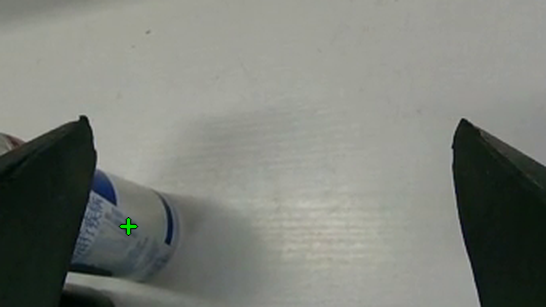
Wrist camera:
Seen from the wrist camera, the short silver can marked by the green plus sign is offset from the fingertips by 7.8 centimeters left.
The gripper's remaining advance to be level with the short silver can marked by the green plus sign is 5.7 centimeters.
